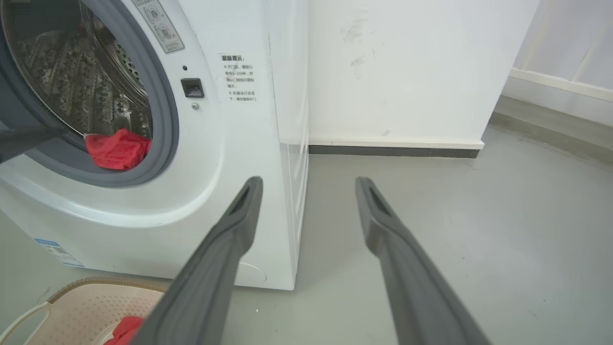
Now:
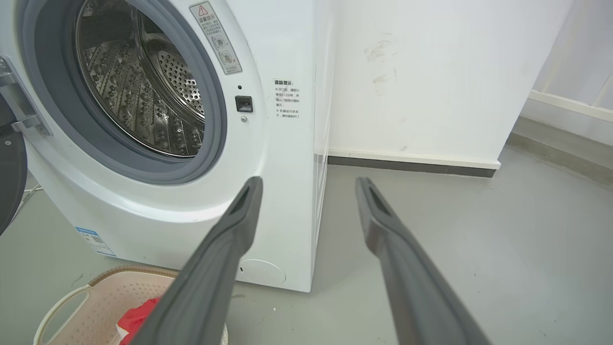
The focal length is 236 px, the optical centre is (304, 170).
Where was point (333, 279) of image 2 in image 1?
[318, 274]
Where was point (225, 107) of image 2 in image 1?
[172, 93]
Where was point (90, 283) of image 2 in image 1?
[49, 300]
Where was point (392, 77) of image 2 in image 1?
[370, 58]
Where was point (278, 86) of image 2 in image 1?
[227, 63]
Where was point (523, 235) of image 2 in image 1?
[509, 214]
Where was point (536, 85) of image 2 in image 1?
[516, 63]
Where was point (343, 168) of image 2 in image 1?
[325, 157]
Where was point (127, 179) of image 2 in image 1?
[79, 184]
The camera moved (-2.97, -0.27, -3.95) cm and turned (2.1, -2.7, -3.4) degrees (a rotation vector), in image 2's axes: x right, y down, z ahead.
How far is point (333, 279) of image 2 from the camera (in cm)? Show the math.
Same point in image 1: (318, 274)
Lens distortion: small
With the camera's turn undone = (318, 274) rotated by (-2.1, 2.7, 3.4) degrees = (323, 286)
Disparity in x = 323 - 333 = -10 px
Pixels from centre = 323 - 304 = 19 px
Depth = (focal length · move right - pixels from centre · move ahead) / disparity = (236 · (-2.97) - 19 · (-3.95)) / (-10) = (-700.92 - (-75.05)) / (-10) = -625.87 / (-10) = 62.6 cm
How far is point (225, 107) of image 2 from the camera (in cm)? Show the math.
Same point in image 1: (172, 93)
Lens distortion: small
With the camera's turn undone = (172, 93) rotated by (-2.1, 2.7, 3.4) degrees = (192, 97)
Disparity in x = 192 - 225 = -33 px
Pixels from centre = 192 - 304 = -112 px
Depth = (focal length · move right - pixels from centre · move ahead) / disparity = (236 · (-2.97) - (-112) · (-3.95)) / (-33) = (-700.92 - 442.4) / (-33) = -1143.32 / (-33) = 34.6 cm
